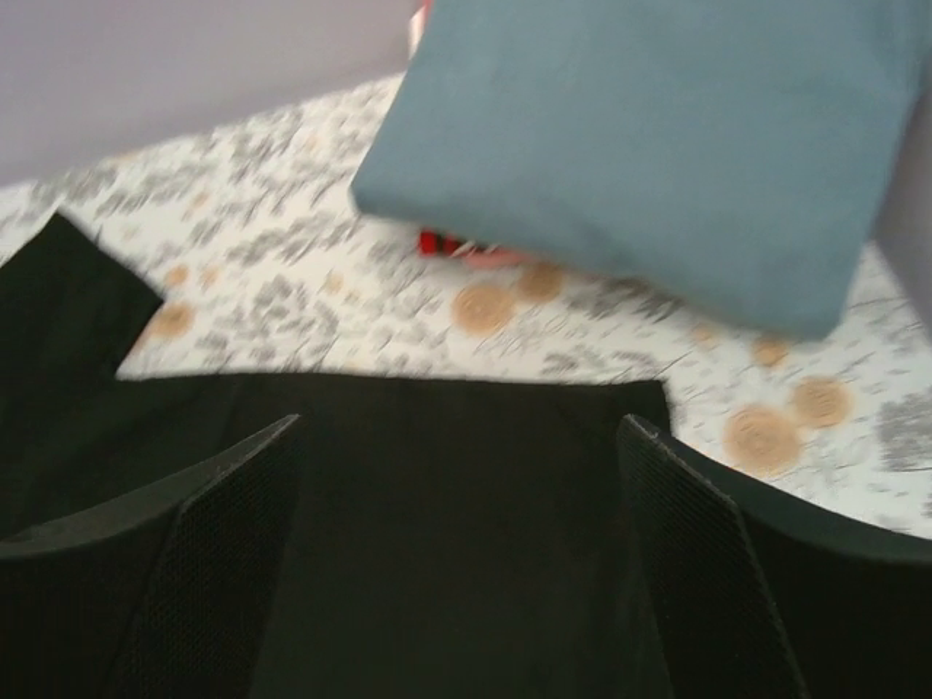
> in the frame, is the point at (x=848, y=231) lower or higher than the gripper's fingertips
Higher.
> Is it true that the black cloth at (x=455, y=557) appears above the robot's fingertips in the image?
No.
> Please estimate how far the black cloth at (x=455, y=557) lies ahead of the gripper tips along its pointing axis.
0.036 m.
